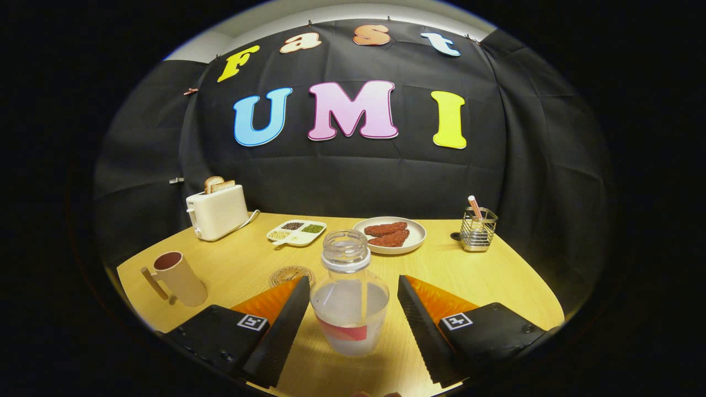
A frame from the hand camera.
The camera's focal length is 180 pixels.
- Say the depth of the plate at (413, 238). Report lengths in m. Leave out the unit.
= 0.442
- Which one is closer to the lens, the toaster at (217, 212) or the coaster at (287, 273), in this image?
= coaster
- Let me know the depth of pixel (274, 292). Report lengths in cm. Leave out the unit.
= 10.8
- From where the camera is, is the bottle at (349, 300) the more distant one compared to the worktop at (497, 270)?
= nope
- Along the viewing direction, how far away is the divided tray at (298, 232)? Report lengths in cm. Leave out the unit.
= 47.5
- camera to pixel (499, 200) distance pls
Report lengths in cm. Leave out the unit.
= 60.5
